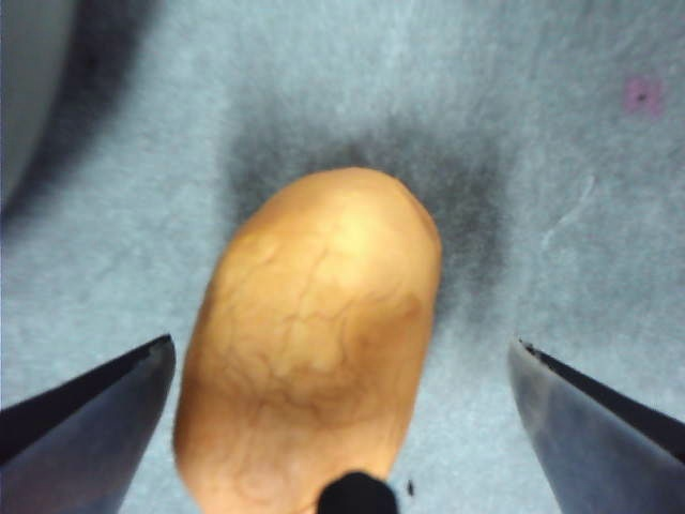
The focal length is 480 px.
1. What about the potato at pixel x=307, y=347, within 2.5 cm of the jaw tips?
(1) Yes (2) No
2
